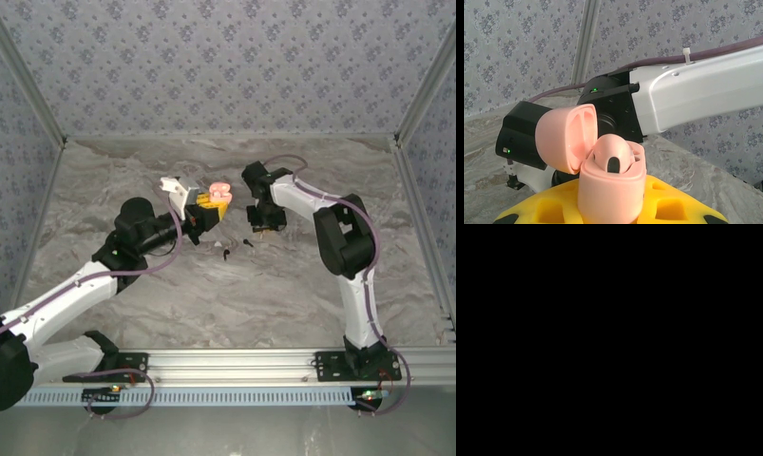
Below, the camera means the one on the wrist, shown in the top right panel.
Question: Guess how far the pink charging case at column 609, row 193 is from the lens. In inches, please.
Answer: The distance between the lens and the pink charging case at column 609, row 193 is 2.3 inches.

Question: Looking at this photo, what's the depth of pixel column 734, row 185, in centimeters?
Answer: Along the camera's viewing axis, pixel column 734, row 185 is 59.6 centimeters out.

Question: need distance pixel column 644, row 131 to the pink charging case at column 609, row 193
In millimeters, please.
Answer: The distance from pixel column 644, row 131 to the pink charging case at column 609, row 193 is 133 millimeters.

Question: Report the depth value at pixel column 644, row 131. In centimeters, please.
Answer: Measured from the camera, pixel column 644, row 131 is 18.8 centimeters away.

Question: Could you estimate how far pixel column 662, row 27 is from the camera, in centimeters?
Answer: Relative to the camera, pixel column 662, row 27 sits at a depth of 67.0 centimeters.

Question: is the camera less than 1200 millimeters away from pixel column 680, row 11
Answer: yes

